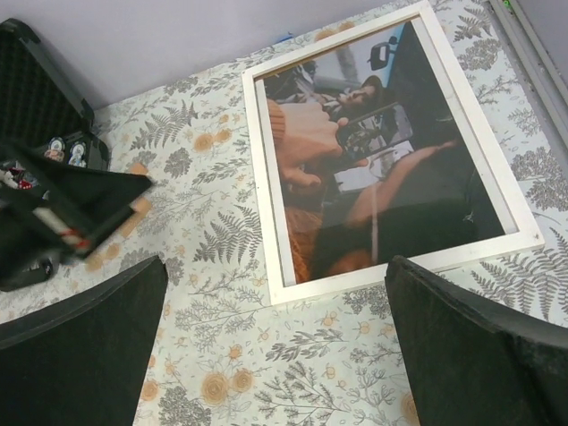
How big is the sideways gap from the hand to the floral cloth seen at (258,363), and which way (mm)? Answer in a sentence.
In the left-right direction, the floral cloth seen at (258,363) is displaced from the claw by 24mm to the left.
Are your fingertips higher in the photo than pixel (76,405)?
Yes.
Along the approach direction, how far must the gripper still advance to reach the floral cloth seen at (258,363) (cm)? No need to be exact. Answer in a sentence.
The forward distance from the fingertips along the approach axis to the floral cloth seen at (258,363) is 10cm.
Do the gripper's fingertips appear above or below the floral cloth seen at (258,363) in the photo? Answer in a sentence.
The gripper's fingertips appear above the floral cloth seen at (258,363) in the photo.
